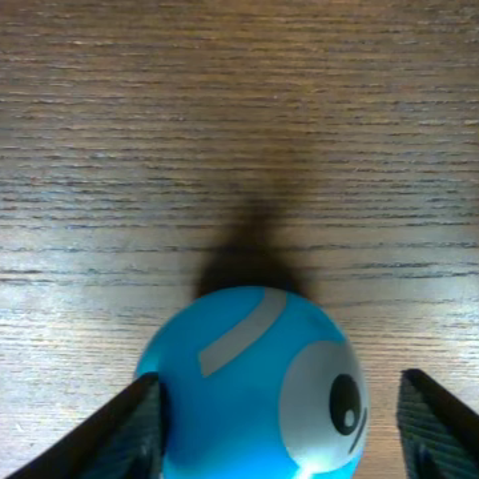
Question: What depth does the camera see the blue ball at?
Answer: Approximately 9.3 centimetres

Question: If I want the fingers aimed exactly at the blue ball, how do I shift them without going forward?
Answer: Left 0.7 centimetres and up 0.9 centimetres

